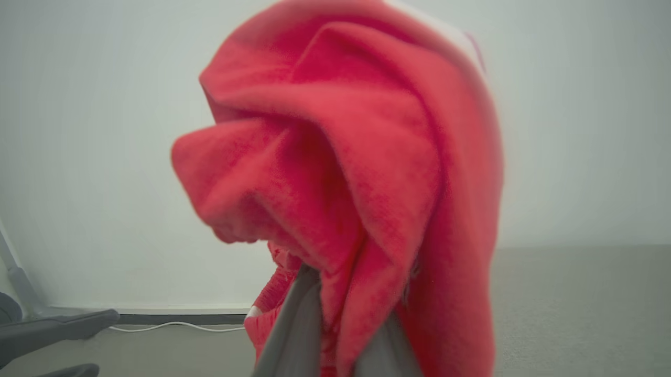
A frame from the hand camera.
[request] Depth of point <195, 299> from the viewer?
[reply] 84.0 cm.
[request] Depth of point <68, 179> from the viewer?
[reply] 68.6 cm.
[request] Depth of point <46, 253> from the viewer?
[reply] 77.2 cm.
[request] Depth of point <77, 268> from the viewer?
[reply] 79.2 cm.
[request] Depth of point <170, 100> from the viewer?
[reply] 61.4 cm.
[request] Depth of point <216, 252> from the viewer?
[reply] 77.5 cm.
